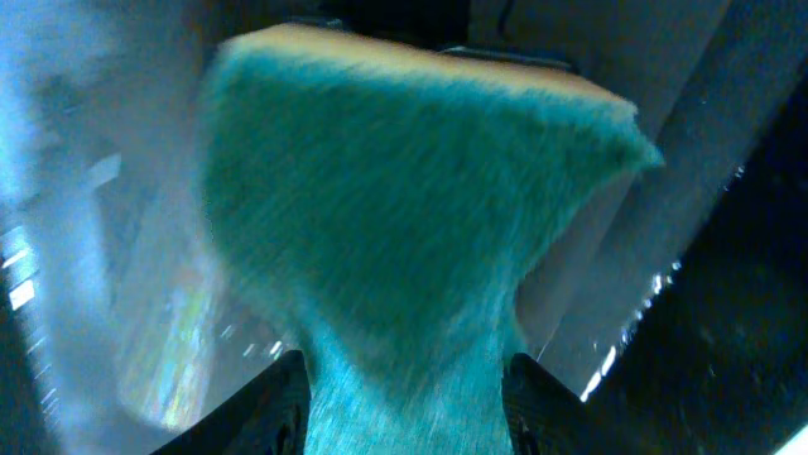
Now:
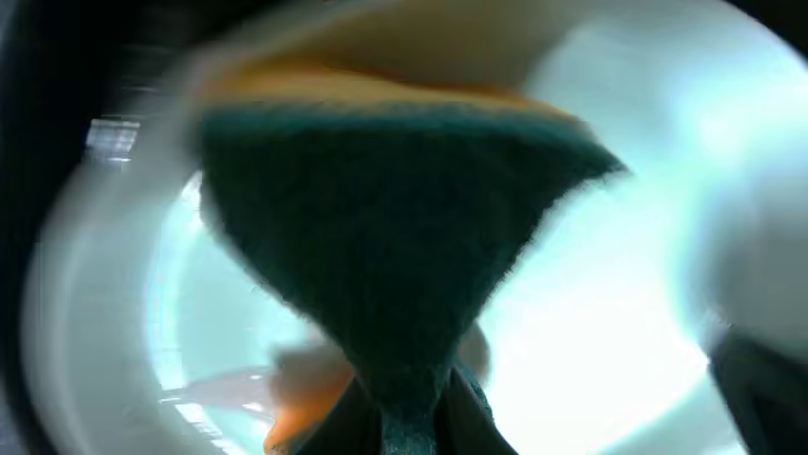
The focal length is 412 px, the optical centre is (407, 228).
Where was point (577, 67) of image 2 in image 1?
out of view
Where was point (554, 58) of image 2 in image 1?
out of view
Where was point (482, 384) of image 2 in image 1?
out of view
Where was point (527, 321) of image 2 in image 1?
out of view
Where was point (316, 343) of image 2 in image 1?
out of view
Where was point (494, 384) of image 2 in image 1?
out of view
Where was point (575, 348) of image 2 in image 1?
out of view
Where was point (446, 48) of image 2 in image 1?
out of view
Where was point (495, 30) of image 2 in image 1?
out of view
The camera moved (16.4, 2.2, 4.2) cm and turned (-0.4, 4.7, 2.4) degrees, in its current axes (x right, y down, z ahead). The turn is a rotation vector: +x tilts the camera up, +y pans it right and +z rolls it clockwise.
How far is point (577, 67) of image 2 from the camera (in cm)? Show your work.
Match in image 1: out of view, so can't triangulate
Depth ≈ 8.9 cm
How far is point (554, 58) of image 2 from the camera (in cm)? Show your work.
Match in image 1: out of view, so can't triangulate
Depth ≈ 8.8 cm
